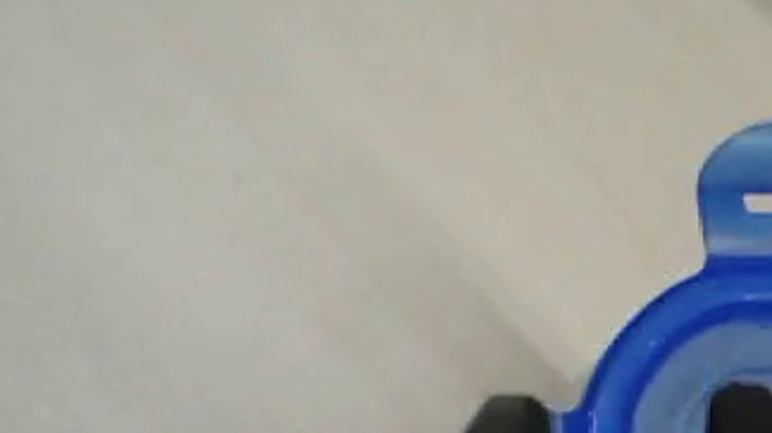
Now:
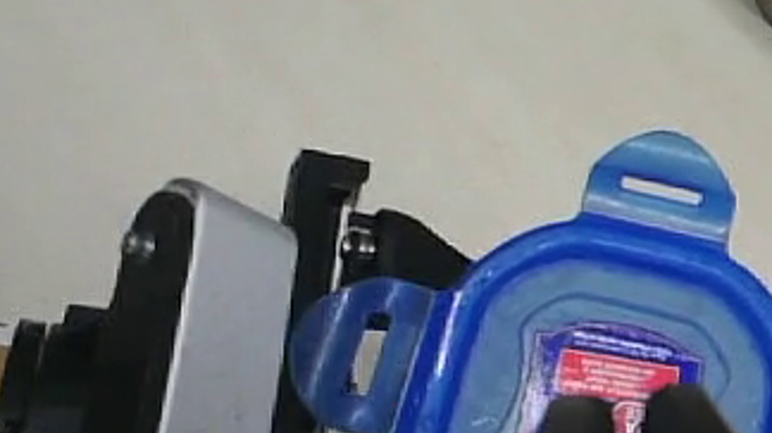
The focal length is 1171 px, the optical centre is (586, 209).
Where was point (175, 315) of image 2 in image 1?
moved
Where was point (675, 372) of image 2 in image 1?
out of view
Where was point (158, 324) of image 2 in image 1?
moved
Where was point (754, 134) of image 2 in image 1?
[726, 80]
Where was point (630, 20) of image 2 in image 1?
out of view
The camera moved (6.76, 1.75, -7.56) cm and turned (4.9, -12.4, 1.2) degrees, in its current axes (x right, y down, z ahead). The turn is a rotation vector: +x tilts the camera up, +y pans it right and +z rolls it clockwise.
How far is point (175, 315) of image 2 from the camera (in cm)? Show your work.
In image 1: it moved, so can't triangulate
Estimated depth: about 21.1 cm
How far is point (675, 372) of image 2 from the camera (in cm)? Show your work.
In image 1: out of view, so can't triangulate
Estimated depth: about 24.2 cm
